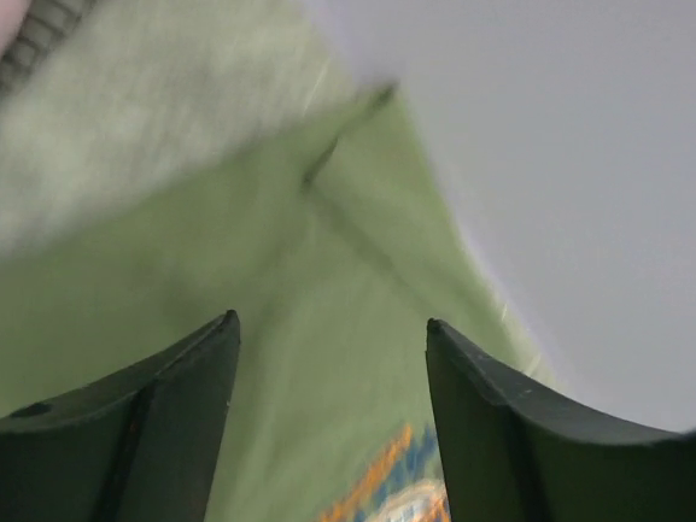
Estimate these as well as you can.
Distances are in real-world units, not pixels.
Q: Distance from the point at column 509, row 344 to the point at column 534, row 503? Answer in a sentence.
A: The vector from the point at column 534, row 503 to the point at column 509, row 344 has a length of 415 mm.
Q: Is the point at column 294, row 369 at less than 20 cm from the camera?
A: No.
